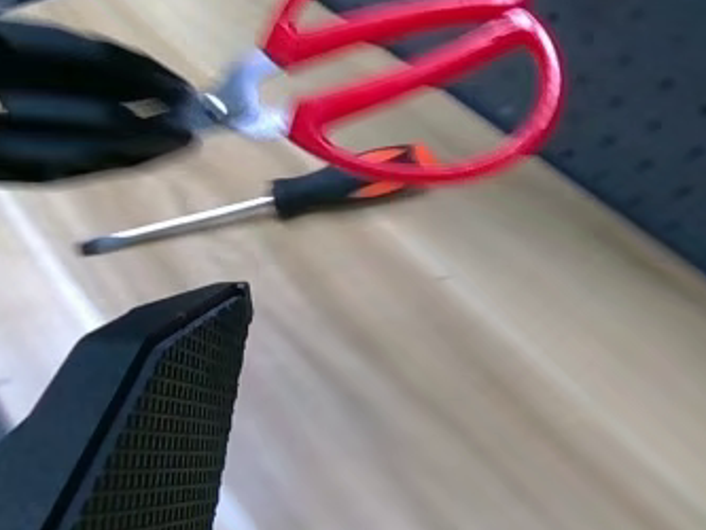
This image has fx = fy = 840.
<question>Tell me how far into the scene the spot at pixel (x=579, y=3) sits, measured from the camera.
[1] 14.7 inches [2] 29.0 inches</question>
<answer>[1] 14.7 inches</answer>
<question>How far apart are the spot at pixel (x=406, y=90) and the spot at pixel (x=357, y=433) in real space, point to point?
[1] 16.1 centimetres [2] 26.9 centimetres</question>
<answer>[1] 16.1 centimetres</answer>
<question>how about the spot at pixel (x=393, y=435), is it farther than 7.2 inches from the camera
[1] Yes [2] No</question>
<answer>[1] Yes</answer>
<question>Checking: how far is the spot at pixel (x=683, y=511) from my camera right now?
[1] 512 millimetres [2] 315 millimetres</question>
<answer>[2] 315 millimetres</answer>
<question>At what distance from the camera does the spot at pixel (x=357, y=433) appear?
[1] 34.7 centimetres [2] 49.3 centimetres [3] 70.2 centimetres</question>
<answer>[1] 34.7 centimetres</answer>
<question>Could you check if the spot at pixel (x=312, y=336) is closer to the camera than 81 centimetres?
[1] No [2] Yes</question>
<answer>[2] Yes</answer>
